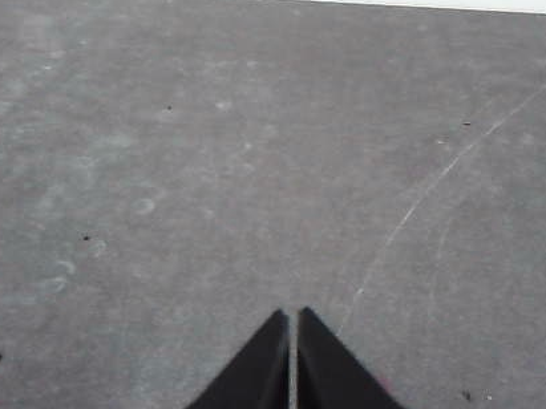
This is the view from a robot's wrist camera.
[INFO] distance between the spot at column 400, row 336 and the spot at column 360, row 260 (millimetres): 54
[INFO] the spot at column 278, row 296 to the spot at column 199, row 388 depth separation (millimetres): 44
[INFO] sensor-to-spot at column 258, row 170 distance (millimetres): 387
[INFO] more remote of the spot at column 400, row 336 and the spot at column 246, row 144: spot at column 246, row 144
